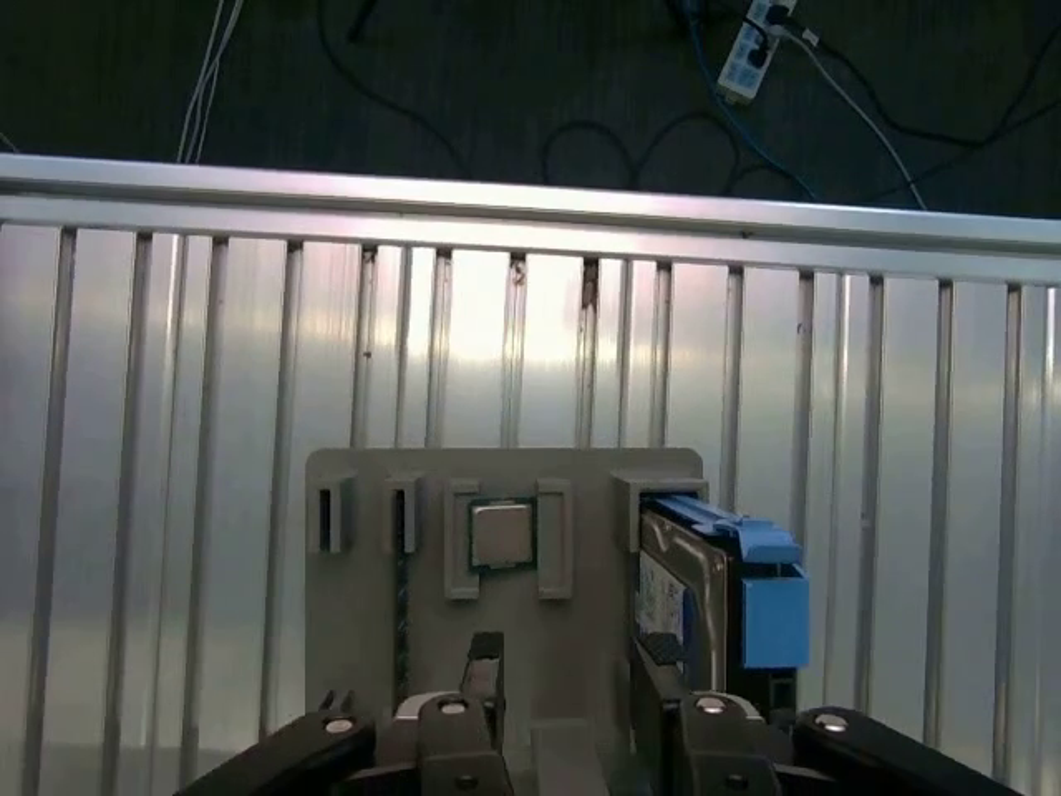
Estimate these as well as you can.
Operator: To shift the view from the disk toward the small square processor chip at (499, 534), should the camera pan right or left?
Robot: left
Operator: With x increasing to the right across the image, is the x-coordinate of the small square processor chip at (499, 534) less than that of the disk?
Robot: yes
